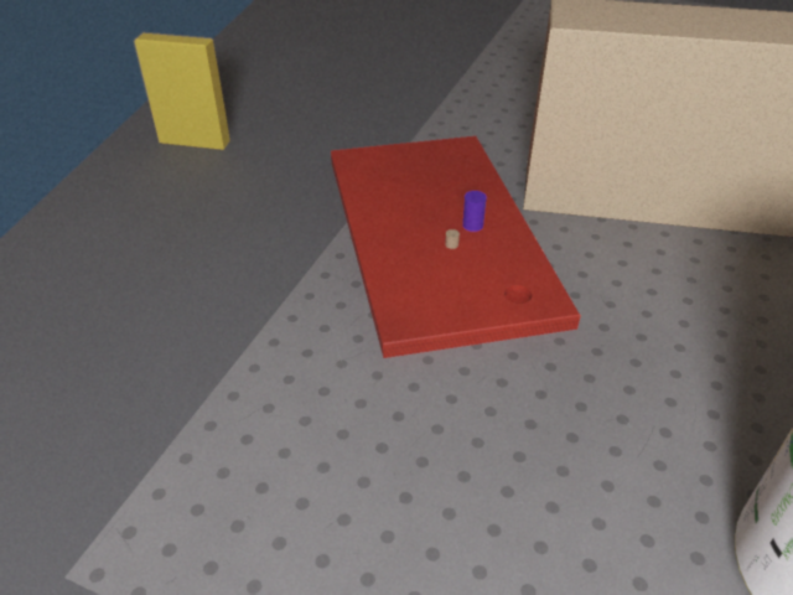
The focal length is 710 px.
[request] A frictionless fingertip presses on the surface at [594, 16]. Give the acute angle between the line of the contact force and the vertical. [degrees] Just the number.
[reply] 0
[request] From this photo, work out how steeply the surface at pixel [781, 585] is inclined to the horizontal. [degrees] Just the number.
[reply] 90
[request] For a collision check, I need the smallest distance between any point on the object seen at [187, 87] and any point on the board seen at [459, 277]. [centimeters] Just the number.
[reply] 6.6
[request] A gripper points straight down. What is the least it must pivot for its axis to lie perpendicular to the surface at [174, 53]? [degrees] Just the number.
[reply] 90
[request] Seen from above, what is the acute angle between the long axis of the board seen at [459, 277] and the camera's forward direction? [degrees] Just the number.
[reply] 12
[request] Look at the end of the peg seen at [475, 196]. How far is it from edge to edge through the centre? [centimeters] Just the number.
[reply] 1.0
